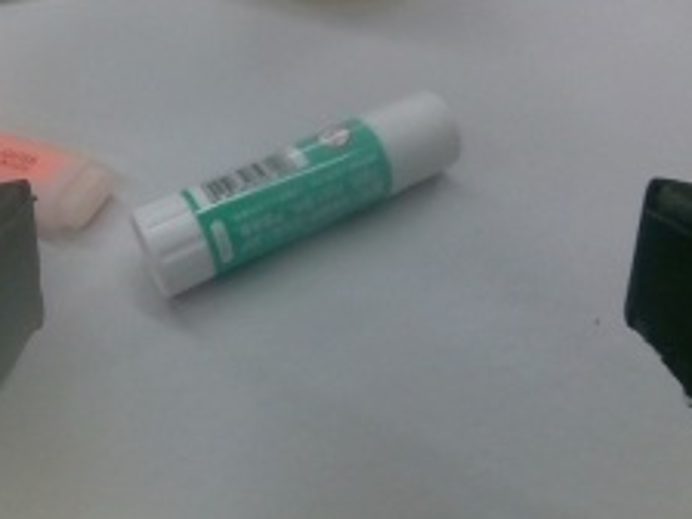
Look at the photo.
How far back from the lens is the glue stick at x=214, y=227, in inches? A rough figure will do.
7 inches
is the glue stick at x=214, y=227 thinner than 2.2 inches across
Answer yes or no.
Yes
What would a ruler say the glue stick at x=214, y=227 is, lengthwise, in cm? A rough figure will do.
9 centimeters
